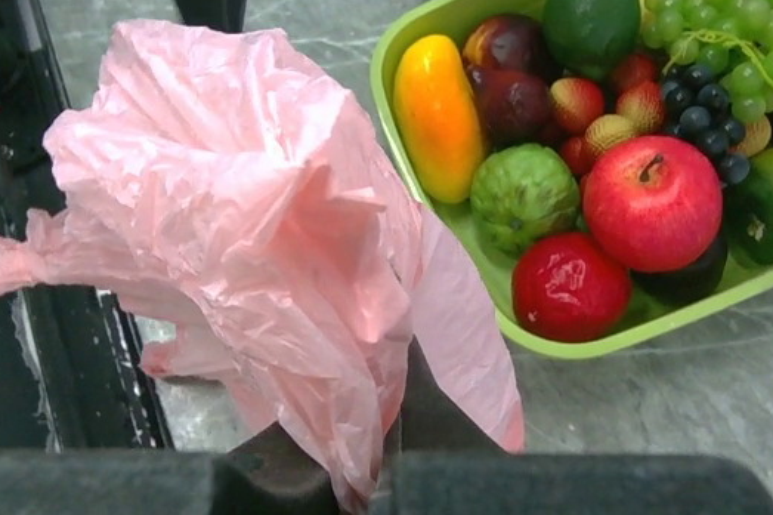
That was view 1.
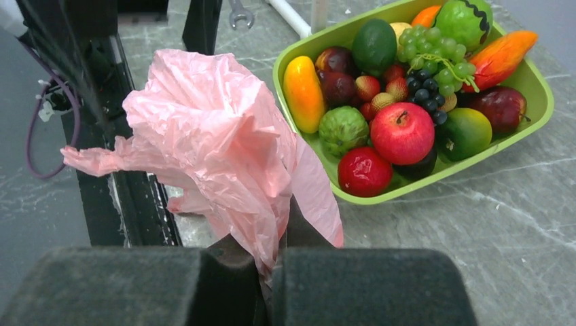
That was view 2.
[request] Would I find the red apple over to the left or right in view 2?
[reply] Right.
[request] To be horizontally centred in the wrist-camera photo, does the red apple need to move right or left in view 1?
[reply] Left.
